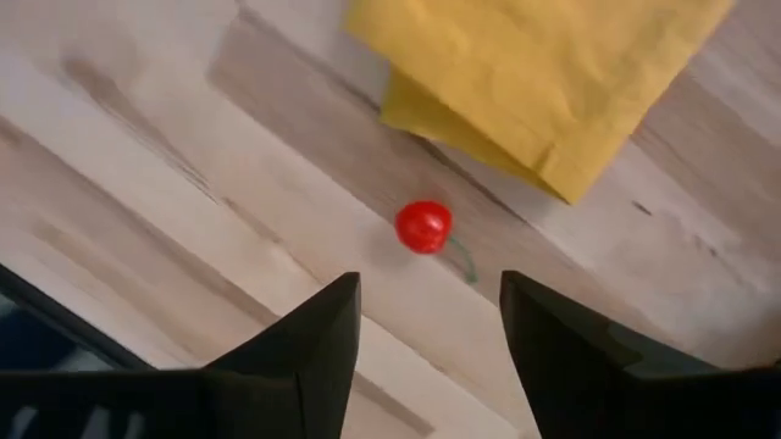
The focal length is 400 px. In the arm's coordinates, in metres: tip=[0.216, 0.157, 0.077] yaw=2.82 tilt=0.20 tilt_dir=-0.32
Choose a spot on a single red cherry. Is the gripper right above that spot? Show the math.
Single red cherry: pixel (425, 228)
Spot straight below the gripper: (457, 194)
Gap right in the picture ≈ -0.012 m
Gap up in the picture ≈ -0.010 m
Picture right, in the arm's axes = (cos(yaw), sin(yaw)) = (cos(2.82), sin(2.82)) = (-0.949, 0.316)
Picture up, in the arm's axes = (-sin(yaw), cos(yaw)) = (-0.316, -0.949)
Move = gap right * picture right + gap up * picture up = -0.012 * (-0.949, 0.316) + (-0.010) * (-0.316, -0.949) = (0.015, 0.006) m
Goal = tip + move = (0.216, 0.157) + (0.015, 0.006) = (0.231, 0.163) m
Length of the move = sqrt(0.015^2 + 0.006^2) = 0.016 m
Lined up (within 0.02 m)? 0.016 < 0.02, so yes
